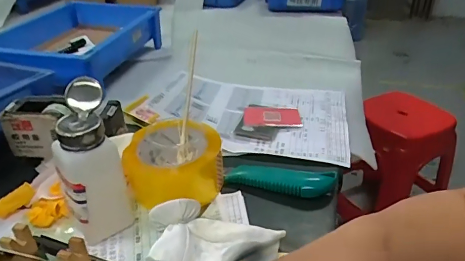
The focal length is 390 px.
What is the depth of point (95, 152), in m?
0.34
